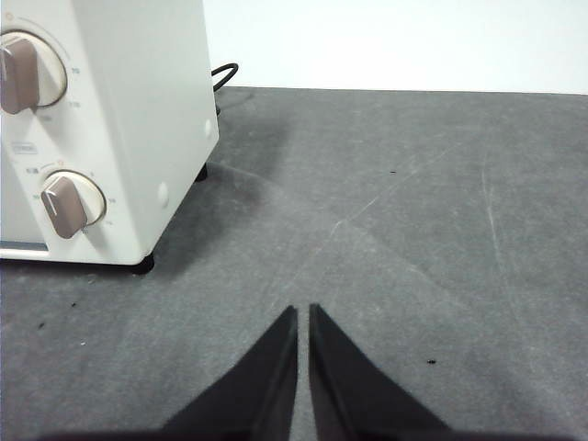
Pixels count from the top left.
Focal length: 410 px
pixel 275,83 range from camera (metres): 0.686
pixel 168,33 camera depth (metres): 0.288
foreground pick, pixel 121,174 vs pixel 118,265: pixel 121,174
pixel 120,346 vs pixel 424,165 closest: pixel 120,346
